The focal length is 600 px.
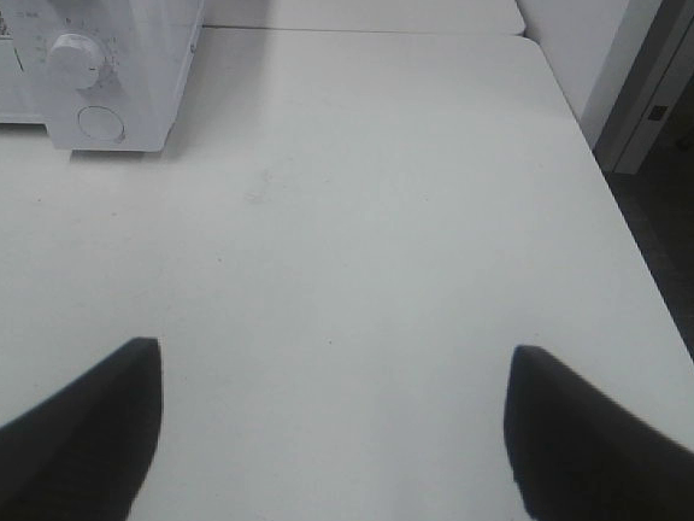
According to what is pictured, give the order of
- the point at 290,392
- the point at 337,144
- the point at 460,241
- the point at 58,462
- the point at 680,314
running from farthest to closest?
1. the point at 680,314
2. the point at 337,144
3. the point at 460,241
4. the point at 290,392
5. the point at 58,462

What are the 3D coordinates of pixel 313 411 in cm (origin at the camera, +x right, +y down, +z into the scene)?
(-2.1, 9.4, 38.4)

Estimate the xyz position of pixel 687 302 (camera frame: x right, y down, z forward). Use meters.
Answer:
(0.769, 0.093, 1.390)

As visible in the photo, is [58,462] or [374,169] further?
[374,169]

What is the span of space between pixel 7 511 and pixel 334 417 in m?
0.328

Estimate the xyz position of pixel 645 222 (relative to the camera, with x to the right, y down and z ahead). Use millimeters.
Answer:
(760, -98, 1554)

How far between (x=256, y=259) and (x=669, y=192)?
4.960 feet

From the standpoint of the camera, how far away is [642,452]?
0.085 metres

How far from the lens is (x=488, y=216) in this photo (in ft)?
1.659

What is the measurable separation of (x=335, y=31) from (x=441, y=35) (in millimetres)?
124

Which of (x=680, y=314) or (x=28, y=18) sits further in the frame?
(x=680, y=314)

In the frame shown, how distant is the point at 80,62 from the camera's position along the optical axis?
43.2cm

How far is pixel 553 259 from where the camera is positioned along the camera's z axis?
478 millimetres

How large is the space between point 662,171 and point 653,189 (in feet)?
0.295

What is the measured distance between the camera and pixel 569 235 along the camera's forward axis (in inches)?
19.55

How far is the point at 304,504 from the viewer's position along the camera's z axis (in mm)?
348

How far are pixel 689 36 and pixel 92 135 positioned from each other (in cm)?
141.0

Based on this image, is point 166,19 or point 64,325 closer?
point 64,325

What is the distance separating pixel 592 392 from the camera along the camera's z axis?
103 mm

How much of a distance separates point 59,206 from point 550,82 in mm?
499

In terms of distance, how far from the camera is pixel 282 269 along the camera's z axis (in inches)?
17.99

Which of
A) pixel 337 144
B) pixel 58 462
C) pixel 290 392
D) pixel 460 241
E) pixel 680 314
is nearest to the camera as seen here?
pixel 58 462

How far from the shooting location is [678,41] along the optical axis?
140.2cm
